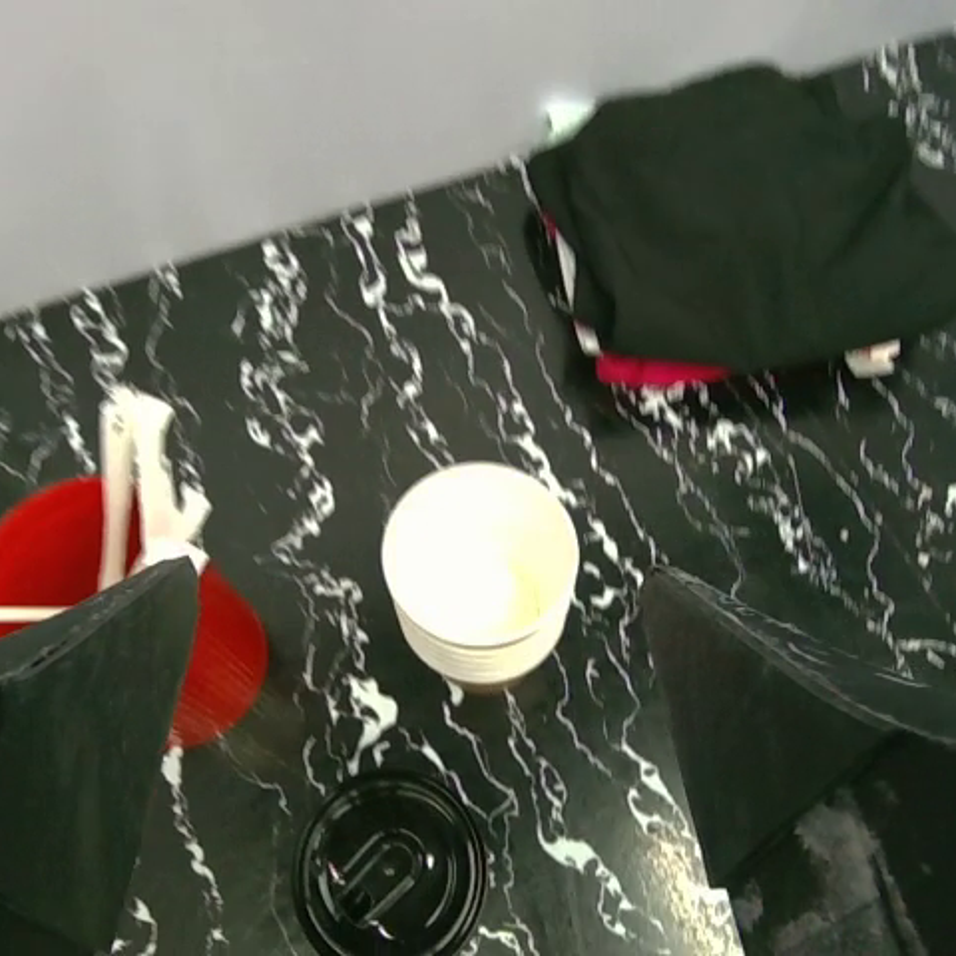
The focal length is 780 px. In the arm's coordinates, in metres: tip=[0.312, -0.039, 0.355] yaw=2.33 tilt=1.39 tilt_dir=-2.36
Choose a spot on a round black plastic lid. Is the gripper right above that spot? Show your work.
Round black plastic lid: at (391, 857)
Going straight down, the gripper lands at: (475, 813)
Offset right in the picture ~ -0.038 m
Offset up in the picture ~ -0.029 m
Picture right, in the arm's axes = (cos(yaw), sin(yaw)) = (cos(2.33), sin(2.33)) = (-0.688, 0.725)
Picture up, in the arm's axes = (-sin(yaw), cos(yaw)) = (-0.725, -0.688)
Move = offset right * picture right + offset up * picture up = -0.038 * (-0.688, 0.725) + (-0.029) * (-0.725, -0.688) = (0.047, -0.008) m
Target = tip + move = (0.312, -0.039) + (0.047, -0.008) = (0.359, -0.047) m
Length of the move = sqrt(0.047**2 + (-0.008)**2) = 0.048 m
Lined up (within 0.02 m)? 0.048 >= 0.02, so no
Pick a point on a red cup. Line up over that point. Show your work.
Red cup: at (40, 556)
Going straight down, the gripper lands at: (475, 813)
Offset right in the picture ~ -0.222 m
Offset up in the picture ~ 0.109 m
Picture right, in the arm's axes = (cos(yaw), sin(yaw)) = (cos(2.33), sin(2.33)) = (-0.688, 0.725)
Picture up, in the arm's axes = (-sin(yaw), cos(yaw)) = (-0.725, -0.688)
Move = offset right * picture right + offset up * picture up = -0.222 * (-0.688, 0.725) + 0.109 * (-0.725, -0.688) = (0.074, -0.236) m
Target = tip + move = (0.312, -0.039) + (0.074, -0.236) = (0.386, -0.275) m
Length of the move = sqrt(0.074**2 + (-0.236)**2) = 0.247 m
Lined up before moving (within 0.02 m)? 0.247 >= 0.02, so no
